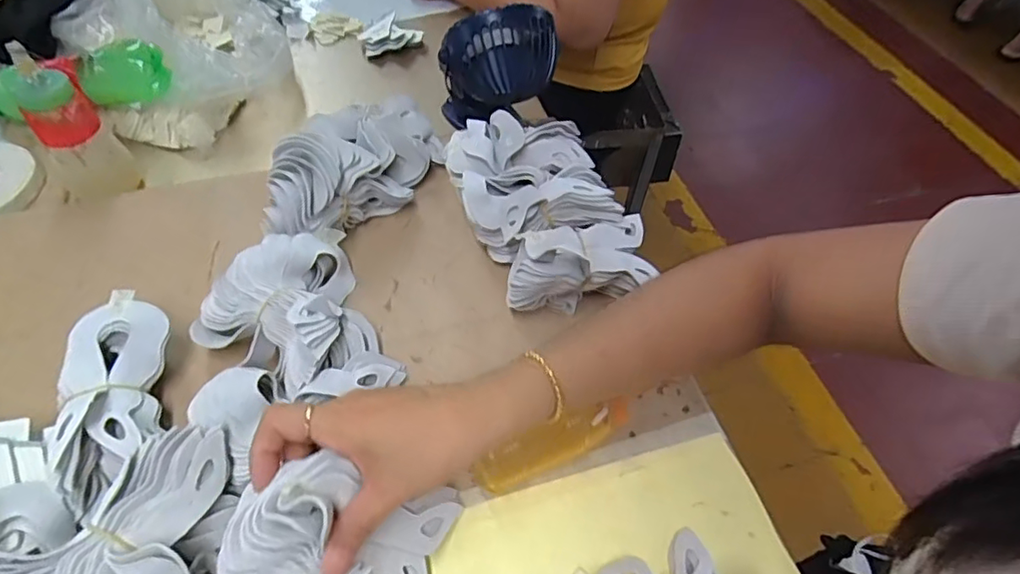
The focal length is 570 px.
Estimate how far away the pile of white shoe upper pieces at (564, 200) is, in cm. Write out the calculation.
Endpoints: (477, 120), (567, 314)
Physical size ≈ 19.5 cm
Size in the image = sqrt((567 - 477)^2 + (314 - 120)^2) = 214 px
Distance from the camera = focal length * physical size / size in the image = 570 * 19.5 / 214 = 51.9 cm
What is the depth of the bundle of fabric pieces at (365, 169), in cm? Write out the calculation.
Endpoints: (265, 232), (443, 146)
Physical size ≈ 18.3 cm
Size in the image = sqrt((443 - 265)^2 + (232 - 146)^2) = 198 px
Distance from the camera = focal length * physical size / size in the image = 570 * 18.3 / 198 = 52.7 cm
